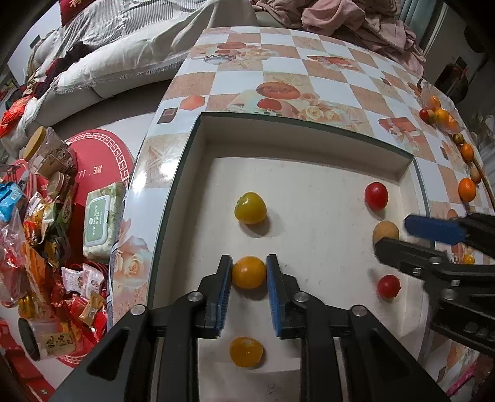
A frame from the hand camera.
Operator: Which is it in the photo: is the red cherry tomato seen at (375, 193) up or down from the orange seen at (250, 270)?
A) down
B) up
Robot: B) up
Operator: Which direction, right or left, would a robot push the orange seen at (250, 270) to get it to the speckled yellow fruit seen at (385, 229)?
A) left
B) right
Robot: B) right
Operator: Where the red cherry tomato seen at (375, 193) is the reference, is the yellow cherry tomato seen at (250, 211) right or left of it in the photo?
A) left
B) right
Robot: A) left
